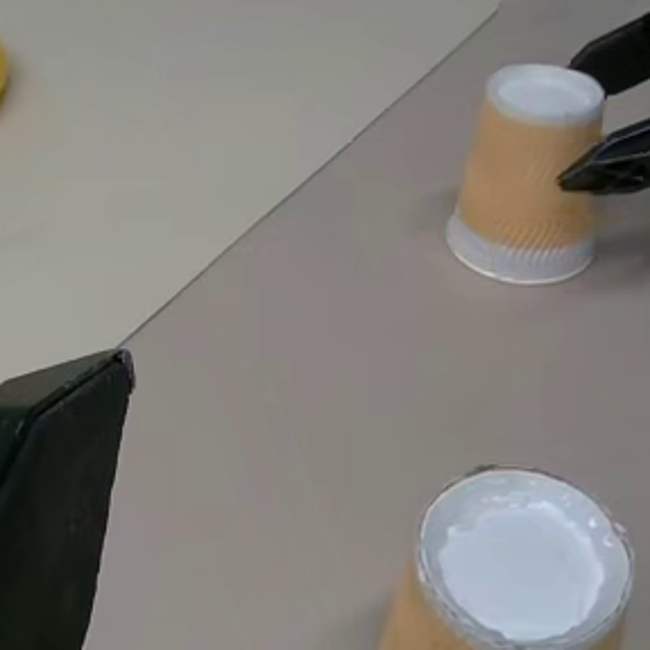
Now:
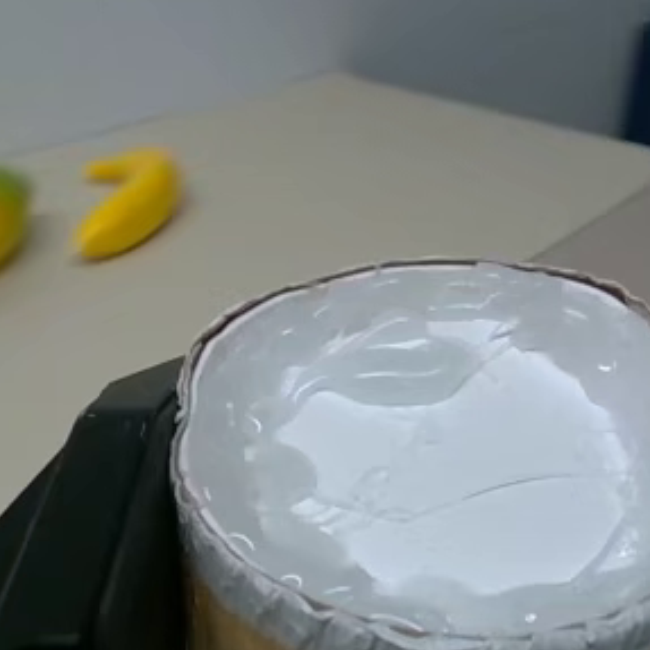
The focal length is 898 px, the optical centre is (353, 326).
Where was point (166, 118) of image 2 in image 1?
out of view
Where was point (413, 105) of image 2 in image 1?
out of view
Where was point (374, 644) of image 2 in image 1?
moved
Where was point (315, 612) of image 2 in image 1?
moved
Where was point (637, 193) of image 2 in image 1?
[492, 16]
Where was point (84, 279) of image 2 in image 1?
out of view
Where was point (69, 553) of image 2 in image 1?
on the gripper
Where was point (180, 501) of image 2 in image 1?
on the gripper
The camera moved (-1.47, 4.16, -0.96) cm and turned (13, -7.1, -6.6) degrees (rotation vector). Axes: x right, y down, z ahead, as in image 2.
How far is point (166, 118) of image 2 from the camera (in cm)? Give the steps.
Same point in image 1: out of view, so can't triangulate
Estimated depth ≈ 81.4 cm
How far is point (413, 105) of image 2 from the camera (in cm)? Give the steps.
Same point in image 1: out of view, so can't triangulate
Estimated depth ≈ 88.4 cm
